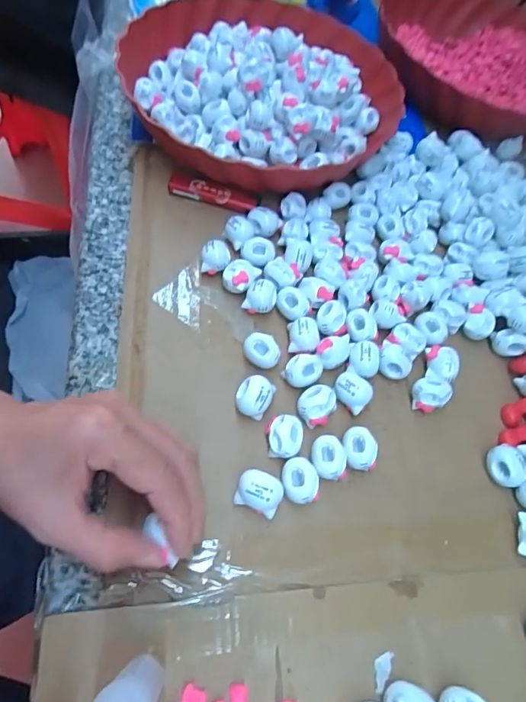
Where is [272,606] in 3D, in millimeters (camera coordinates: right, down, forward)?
(5, 137, 241)

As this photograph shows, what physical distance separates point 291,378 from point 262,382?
0.023m

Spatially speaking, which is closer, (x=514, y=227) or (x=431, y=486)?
(x=431, y=486)

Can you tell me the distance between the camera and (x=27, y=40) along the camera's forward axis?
745 millimetres

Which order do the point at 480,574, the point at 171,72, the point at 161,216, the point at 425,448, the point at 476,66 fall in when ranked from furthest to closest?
the point at 476,66 > the point at 171,72 > the point at 161,216 > the point at 425,448 > the point at 480,574

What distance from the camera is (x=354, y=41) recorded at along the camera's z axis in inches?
16.82

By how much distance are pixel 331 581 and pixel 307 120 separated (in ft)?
1.052

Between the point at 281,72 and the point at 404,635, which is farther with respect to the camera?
the point at 281,72

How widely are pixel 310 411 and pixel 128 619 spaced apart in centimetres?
15.1

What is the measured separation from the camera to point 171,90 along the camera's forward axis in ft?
1.293

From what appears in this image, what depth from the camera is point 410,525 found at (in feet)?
0.901

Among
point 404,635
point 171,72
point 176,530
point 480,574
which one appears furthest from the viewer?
point 171,72

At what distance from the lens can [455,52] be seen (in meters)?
0.533

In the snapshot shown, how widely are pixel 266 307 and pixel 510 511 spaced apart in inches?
8.18

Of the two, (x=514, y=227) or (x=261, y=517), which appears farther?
(x=514, y=227)

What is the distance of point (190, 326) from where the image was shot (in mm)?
320

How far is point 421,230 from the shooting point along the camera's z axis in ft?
1.229

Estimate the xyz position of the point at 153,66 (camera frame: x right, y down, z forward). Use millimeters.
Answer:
(-97, -253, 399)

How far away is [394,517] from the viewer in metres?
0.275

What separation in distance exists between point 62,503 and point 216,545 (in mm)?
90

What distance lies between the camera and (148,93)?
365 millimetres

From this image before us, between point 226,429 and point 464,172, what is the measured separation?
32.6 cm

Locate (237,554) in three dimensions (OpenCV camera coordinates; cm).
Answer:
(-1.4, 11.4, 25.3)
